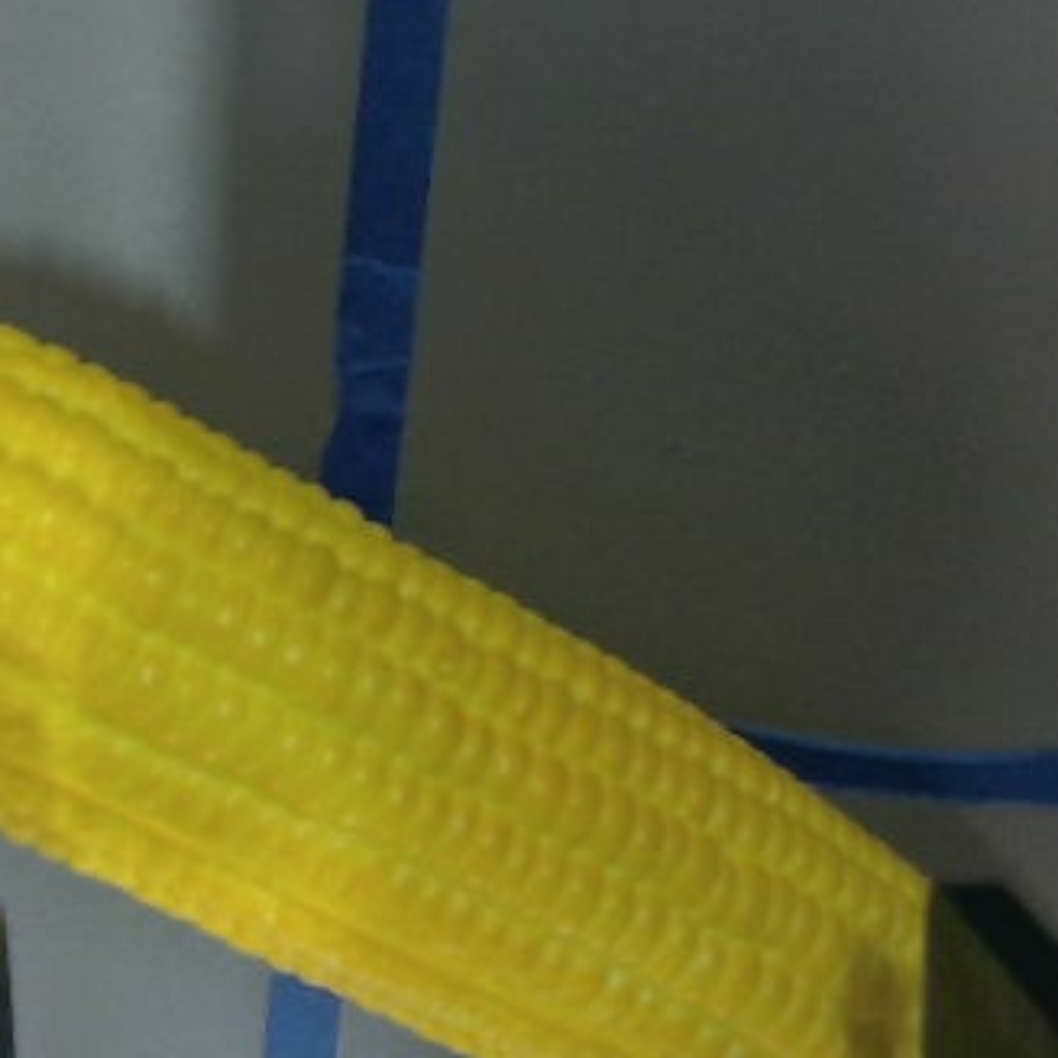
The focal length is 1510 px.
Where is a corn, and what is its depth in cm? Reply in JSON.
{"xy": [46, 603], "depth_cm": 16.8}
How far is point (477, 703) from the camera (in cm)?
17.5
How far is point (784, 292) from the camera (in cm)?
20.8
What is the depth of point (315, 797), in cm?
17.1
